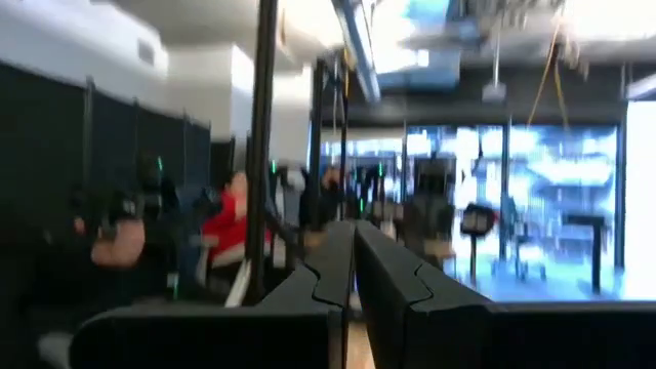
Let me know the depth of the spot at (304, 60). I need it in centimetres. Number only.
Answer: 371.6
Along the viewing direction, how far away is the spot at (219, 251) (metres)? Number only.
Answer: 2.246
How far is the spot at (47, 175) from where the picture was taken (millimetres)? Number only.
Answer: 2077
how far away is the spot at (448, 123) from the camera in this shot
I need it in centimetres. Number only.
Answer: 394.1
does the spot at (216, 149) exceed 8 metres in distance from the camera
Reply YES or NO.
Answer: NO
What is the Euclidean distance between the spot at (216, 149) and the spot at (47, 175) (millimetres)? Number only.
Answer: 1627
